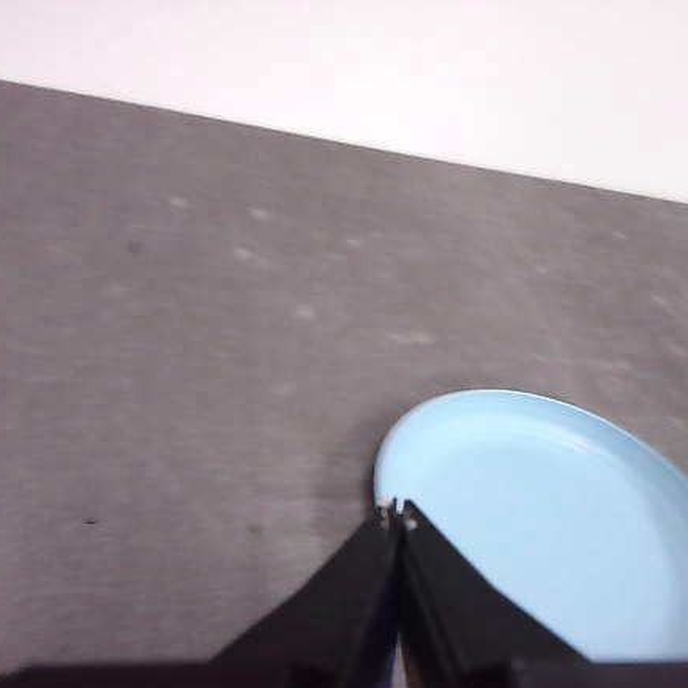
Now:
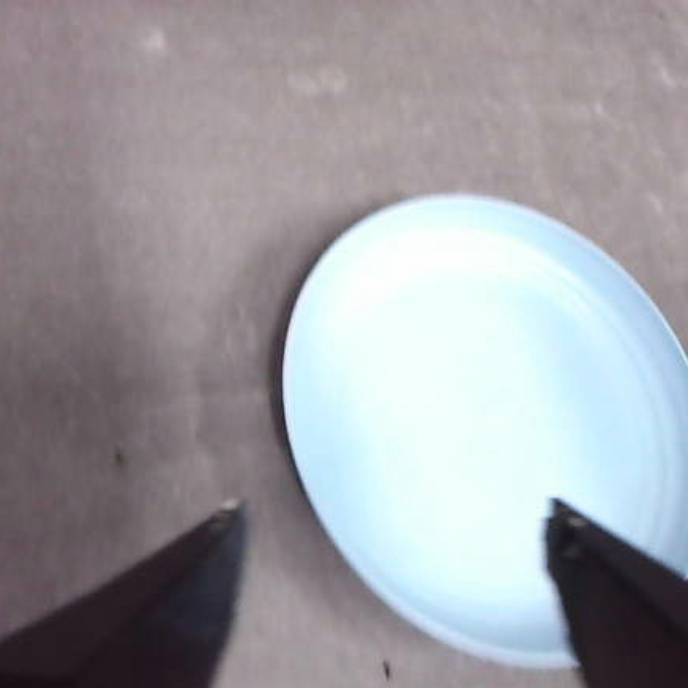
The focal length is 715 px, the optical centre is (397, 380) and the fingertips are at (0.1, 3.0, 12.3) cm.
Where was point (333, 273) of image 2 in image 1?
[416, 423]
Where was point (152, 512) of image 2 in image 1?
[272, 565]
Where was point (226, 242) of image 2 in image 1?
[341, 414]
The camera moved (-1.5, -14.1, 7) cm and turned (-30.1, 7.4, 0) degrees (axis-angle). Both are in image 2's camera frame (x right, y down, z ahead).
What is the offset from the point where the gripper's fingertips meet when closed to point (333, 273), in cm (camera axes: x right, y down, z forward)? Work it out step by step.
Match in image 1: (416, 423)
Lens distortion: small
Without the rotation = (416, 423) rotated by (30.1, -7.4, 0) degrees = (318, 20)
Shift in y = 20 − 273 = -253 px
Pixels from centre = 20 − 380 = -360 px
Depth = (focal length × move down − pixels from centre × move ahead) / shift = (715 × (-14.1) − (-360) × 7) / (-253) = (-10081.5 − (-2520)) / (-253) = -7561.5 / (-253) = 29.9 cm
Right of the camera = (x − centre x) × depth / focal length = (333 − 397) × 29.9 / 715 = -2.7 cm
Down from the camera = (y − centre y) × depth / focal length = (273 − 380) × 29.9 / 715 = -4.5 cm
From the fingertips = (right, down, depth) − fingertips = (-2.7, -4.5, 29.9) − (0.1, 3.0, 12.3) = (-2.8, -7.5, 17.6) cm
If I closed now, would that point be between the fingertips? no
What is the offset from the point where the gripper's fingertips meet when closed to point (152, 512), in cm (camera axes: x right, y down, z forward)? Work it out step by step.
Match in image 1: (272, 565)
Lens distortion: small
Without the rotation = (272, 565) rotated by (30.1, -7.4, 0) degrees = (171, 180)
Shift in y = 180 − 512 = -332 px
Pixels from centre = 180 − 380 = -200 px
Depth = (focal length × move down − pixels from centre × move ahead) / shift = (715 × (-14.1) − (-200) × 7) / (-332) = (-10081.5 − (-1400)) / (-332) = -8681.5 / (-332) = 26.1 cm
Right of the camera = (x − centre x) × depth / focal length = (152 − 397) × 26.1 / 715 = -8.9 cm
Down from the camera = (y − centre y) × depth / focal length = (512 − 380) × 26.1 / 715 = 4.8 cm
From the fingertips = (right, down, depth) − fingertips = (-8.9, 4.8, 26.1) − (0.1, 3.0, 12.3) = (-9.0, 1.8, 13.8) cm
If I closed now, would that point be between the fingertips? no
